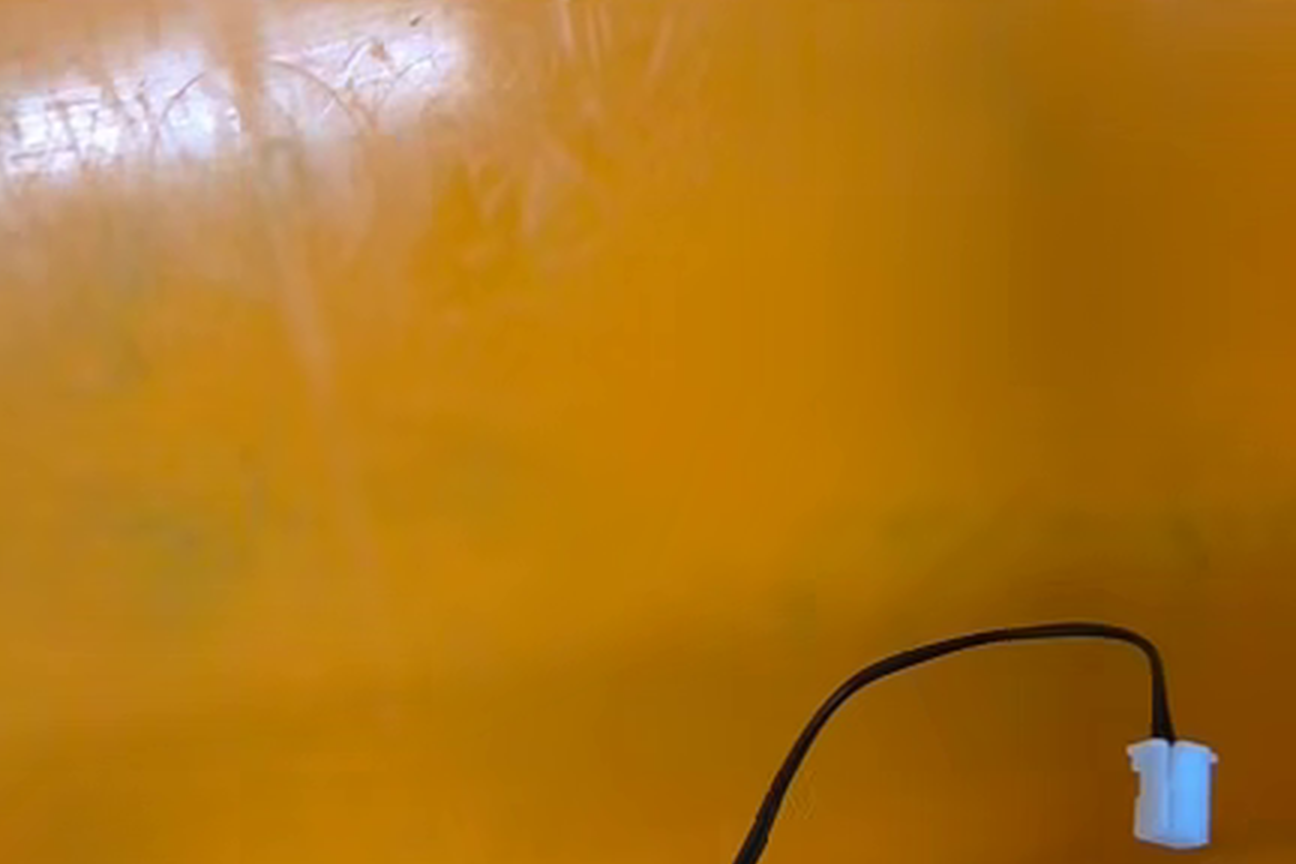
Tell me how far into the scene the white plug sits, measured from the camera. About 0.195 metres
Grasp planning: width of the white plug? About 0.013 metres
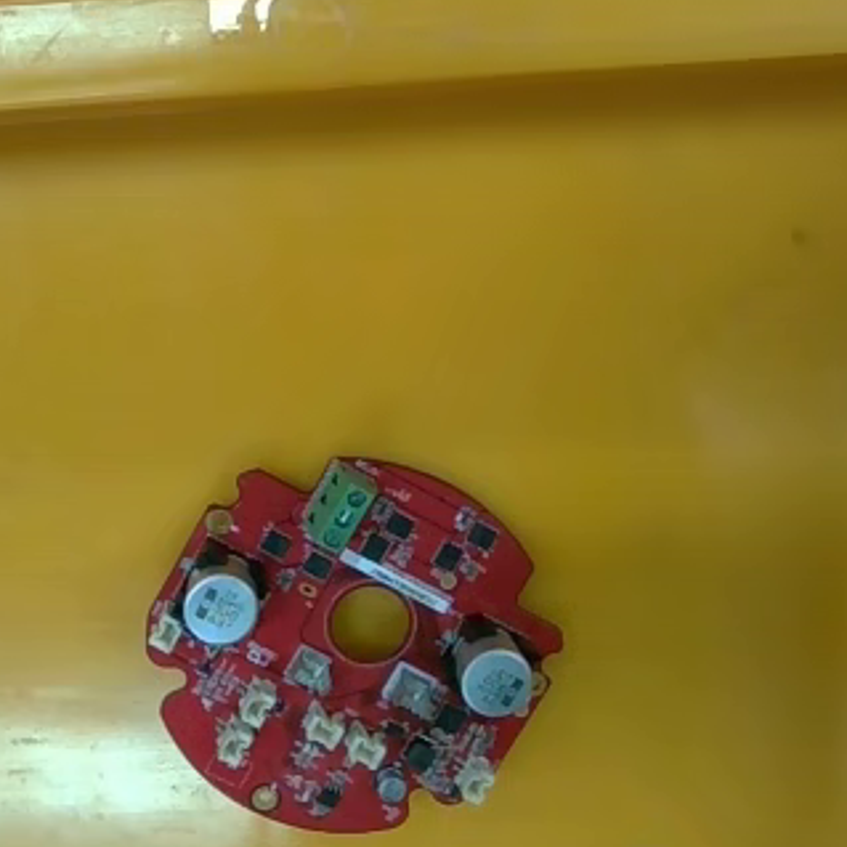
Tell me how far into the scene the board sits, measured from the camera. About 0.244 metres
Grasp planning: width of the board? About 0.090 metres
